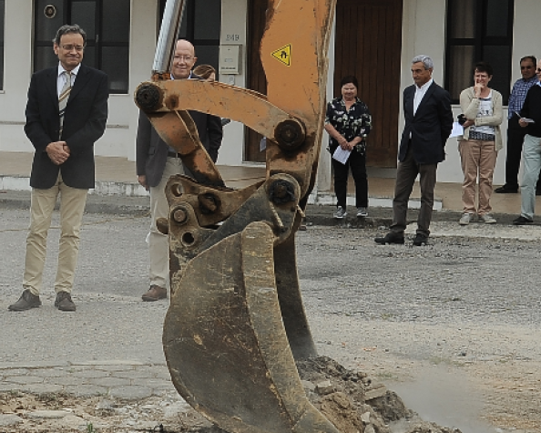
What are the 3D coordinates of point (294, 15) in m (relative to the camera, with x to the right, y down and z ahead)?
(0.09, -0.76, 4.52)

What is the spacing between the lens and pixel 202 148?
4.81 m

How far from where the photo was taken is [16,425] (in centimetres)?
566

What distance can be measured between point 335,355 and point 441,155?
617 cm

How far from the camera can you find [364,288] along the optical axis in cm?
1030

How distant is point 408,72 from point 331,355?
12225 millimetres

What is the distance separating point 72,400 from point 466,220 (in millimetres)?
9314

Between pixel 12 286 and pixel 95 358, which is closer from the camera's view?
pixel 95 358

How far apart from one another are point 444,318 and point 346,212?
6.50 meters

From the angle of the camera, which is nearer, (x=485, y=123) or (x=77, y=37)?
(x=77, y=37)

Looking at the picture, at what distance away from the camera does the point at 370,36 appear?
19660 mm

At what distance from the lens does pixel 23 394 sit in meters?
6.25

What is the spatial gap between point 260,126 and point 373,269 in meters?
7.14

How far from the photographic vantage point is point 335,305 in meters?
9.39

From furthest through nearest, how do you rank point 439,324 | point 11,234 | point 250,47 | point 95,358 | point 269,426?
point 250,47
point 11,234
point 439,324
point 95,358
point 269,426

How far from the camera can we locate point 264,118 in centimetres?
445

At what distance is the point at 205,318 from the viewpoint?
4.45 metres

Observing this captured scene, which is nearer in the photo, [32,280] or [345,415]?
[345,415]

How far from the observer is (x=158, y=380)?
6580 mm

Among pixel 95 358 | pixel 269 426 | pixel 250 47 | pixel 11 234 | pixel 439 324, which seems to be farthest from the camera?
pixel 250 47

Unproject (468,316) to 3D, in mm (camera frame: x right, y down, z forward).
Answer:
(1490, 755, 9042)

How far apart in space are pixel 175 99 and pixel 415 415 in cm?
197

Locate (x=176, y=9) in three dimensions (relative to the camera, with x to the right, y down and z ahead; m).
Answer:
(-0.36, -0.78, 4.48)
